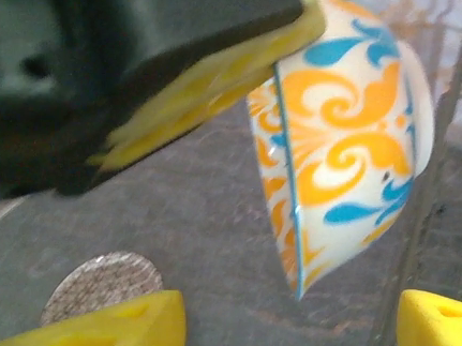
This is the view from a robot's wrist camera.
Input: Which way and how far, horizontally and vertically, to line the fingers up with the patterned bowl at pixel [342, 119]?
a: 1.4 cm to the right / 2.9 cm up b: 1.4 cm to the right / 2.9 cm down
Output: a
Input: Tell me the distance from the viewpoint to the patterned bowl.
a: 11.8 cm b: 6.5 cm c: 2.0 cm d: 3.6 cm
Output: a
